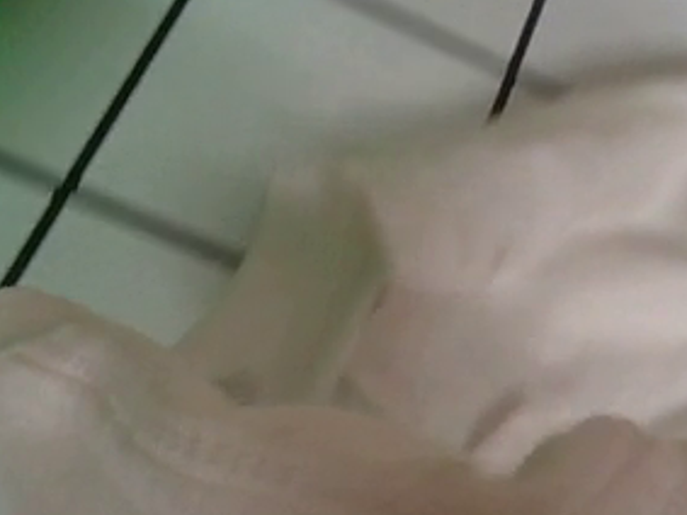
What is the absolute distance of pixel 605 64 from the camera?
321 millimetres

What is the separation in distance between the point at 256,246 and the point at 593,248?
0.101 metres

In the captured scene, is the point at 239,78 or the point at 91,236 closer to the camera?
the point at 91,236

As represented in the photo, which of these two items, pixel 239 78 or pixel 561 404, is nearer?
pixel 561 404

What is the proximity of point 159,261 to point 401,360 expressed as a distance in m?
0.069

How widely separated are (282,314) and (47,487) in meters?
0.157

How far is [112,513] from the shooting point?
9.8 cm

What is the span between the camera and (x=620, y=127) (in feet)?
0.988

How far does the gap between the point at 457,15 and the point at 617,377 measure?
13.0 centimetres

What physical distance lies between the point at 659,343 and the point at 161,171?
0.151m

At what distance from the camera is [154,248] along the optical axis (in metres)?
0.265

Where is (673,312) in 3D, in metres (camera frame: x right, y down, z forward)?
(0.101, 0.016, 0.284)

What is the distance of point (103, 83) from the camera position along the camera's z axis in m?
0.284

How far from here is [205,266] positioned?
265mm

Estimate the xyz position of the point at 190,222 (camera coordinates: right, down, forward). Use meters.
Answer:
(-0.040, -0.009, 0.270)

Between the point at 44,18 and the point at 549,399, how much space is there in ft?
0.582

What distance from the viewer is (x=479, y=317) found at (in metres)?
0.271

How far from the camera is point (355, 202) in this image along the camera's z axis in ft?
0.885

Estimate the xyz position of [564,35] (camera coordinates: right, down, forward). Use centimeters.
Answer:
(7.5, -7.5, 32.3)

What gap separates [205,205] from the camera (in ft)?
0.896
